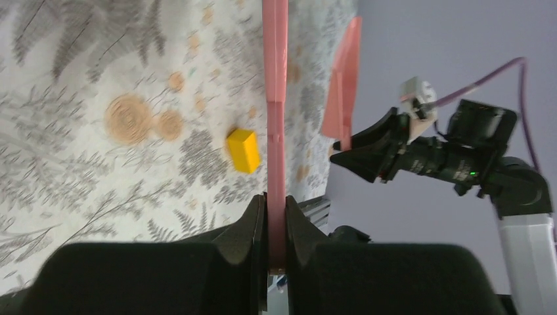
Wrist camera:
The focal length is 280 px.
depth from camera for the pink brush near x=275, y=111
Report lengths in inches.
4.8 inches
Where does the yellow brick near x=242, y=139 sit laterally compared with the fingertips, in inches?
left 1.6 inches
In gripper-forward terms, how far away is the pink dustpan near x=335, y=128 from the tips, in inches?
7.7 inches
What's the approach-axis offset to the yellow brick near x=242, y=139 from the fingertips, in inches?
5.9 inches
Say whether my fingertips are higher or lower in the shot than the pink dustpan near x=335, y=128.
lower
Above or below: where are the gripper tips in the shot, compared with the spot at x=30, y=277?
above
